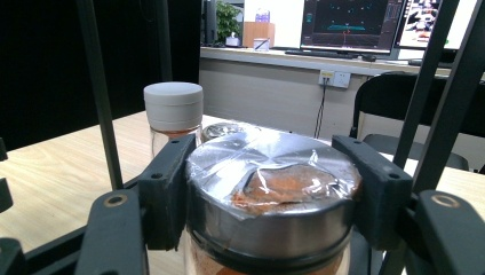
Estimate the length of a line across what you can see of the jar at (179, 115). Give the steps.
Physical size ≈ 4.9 cm
Edges: (149, 120), (201, 113)
Apparent size = √((201 − 149)² + (120 − 113)²) = 52 px
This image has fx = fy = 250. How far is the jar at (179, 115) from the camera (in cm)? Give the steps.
Depth = focal length × physical size / apparent size = 250 × 4.9 / 52 = 23.6 cm
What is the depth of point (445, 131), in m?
0.128
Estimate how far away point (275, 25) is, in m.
3.542
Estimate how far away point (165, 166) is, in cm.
7.5
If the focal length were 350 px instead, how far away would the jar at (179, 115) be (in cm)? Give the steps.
Depth = focal length × physical size / apparent size = 350 × 4.9 / 52 = 33.0 cm
